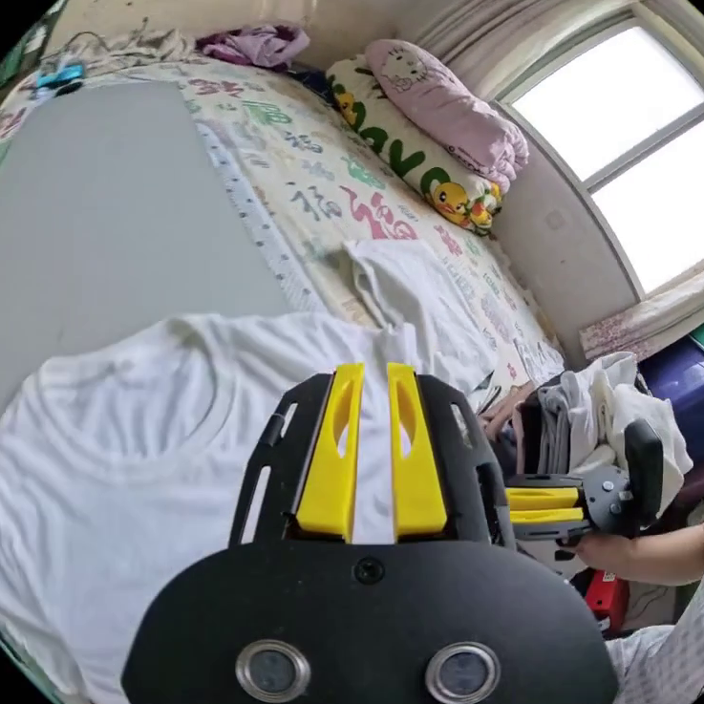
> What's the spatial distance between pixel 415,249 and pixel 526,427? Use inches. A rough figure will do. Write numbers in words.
seventeen inches
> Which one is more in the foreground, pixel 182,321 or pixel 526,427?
pixel 182,321
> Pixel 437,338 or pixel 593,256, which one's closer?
pixel 437,338
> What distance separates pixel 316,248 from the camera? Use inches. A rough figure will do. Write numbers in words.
seventeen inches
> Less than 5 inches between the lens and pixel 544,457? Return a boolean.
false
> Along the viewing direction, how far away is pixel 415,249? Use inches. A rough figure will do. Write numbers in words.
twenty-two inches
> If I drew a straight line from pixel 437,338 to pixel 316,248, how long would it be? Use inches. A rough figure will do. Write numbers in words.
ten inches
